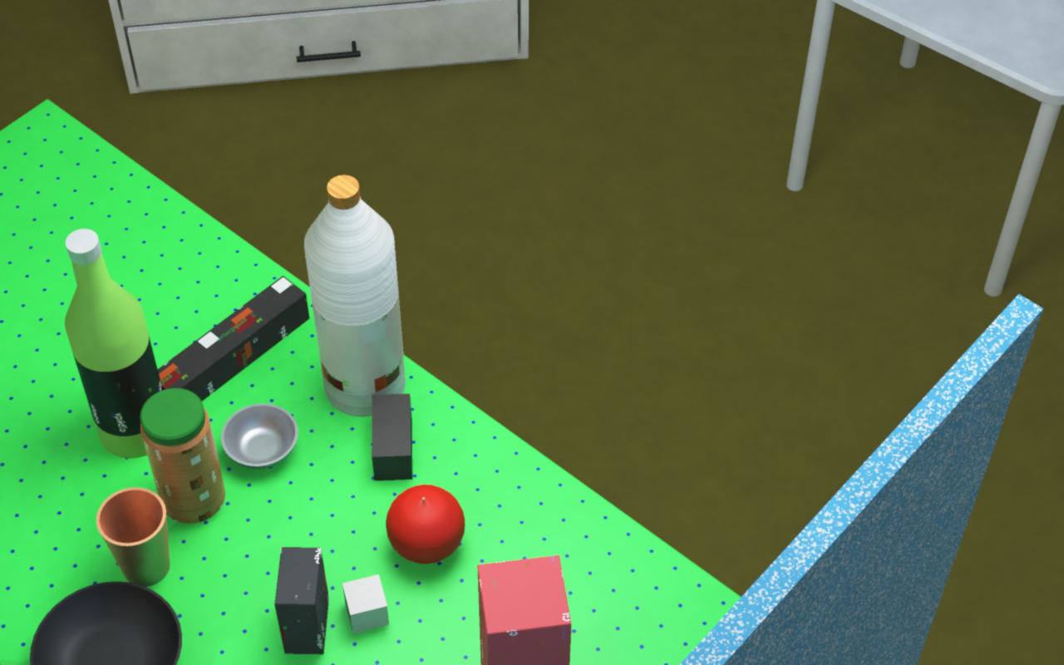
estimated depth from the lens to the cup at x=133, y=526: 182 cm
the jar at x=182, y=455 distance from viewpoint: 177 cm
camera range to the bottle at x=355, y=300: 180 cm
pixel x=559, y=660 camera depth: 164 cm
